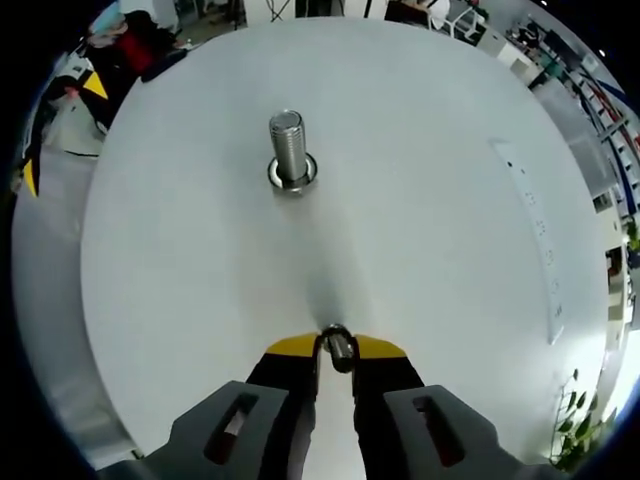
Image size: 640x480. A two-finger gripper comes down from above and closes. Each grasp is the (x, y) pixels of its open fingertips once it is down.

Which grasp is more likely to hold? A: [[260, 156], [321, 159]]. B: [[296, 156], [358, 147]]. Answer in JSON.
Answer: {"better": "A", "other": "finger_hits_object"}

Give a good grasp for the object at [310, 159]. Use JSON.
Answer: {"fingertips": [[258, 159], [321, 147]]}

